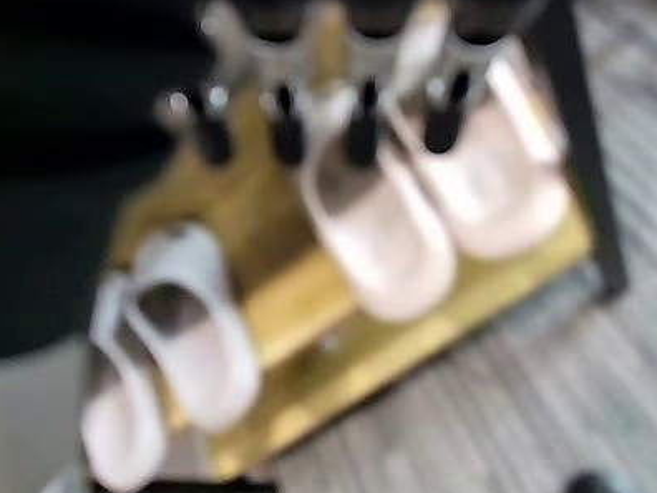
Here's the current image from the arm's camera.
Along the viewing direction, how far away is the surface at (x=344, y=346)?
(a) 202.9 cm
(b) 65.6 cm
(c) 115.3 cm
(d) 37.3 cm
b
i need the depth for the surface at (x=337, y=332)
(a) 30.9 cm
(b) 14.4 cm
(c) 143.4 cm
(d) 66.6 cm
d
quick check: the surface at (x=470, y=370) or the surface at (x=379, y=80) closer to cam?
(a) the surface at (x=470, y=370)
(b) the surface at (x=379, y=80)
b
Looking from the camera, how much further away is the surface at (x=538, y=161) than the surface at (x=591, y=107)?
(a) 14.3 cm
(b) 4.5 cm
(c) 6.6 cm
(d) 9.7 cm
b
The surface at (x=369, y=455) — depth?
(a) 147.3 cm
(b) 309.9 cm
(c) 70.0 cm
c
